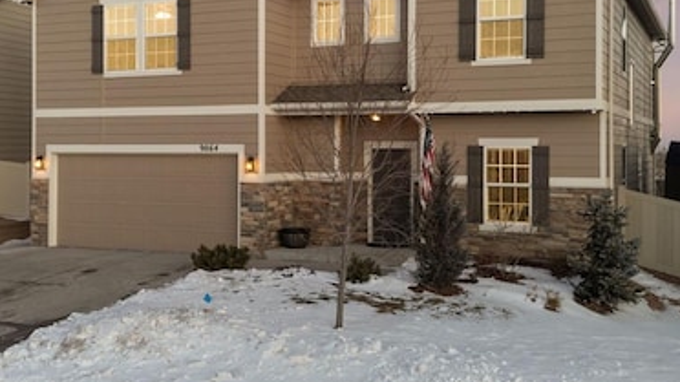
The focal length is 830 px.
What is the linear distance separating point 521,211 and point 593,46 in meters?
3.14

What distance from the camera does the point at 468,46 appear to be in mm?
15117

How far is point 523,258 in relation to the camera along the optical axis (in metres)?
15.0

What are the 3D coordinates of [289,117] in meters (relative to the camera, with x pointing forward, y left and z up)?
(16.61, 1.02, 1.48)

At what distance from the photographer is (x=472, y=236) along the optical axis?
15303mm

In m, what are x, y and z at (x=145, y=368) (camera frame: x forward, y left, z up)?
(8.67, 2.05, -1.86)

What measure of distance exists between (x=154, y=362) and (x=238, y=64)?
846cm

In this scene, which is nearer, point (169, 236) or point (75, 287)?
point (75, 287)

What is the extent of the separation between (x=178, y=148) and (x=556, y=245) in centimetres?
754

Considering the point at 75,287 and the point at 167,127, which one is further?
the point at 167,127

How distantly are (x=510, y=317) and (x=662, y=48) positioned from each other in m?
15.7

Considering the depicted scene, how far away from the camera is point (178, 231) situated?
16.8 m

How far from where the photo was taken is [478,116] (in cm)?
1531

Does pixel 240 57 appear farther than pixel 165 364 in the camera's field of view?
Yes

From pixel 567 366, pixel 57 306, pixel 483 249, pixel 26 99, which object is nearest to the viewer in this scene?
pixel 567 366

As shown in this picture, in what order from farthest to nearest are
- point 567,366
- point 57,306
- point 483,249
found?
point 483,249 → point 57,306 → point 567,366

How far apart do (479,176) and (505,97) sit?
151cm

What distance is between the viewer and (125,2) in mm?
16919

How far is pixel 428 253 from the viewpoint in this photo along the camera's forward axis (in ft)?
42.0

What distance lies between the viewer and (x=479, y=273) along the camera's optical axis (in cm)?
1386

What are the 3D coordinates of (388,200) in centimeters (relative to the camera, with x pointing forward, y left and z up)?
(1648, -95, -17)

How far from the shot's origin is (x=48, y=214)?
58.1 ft

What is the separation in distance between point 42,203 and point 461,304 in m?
10.2
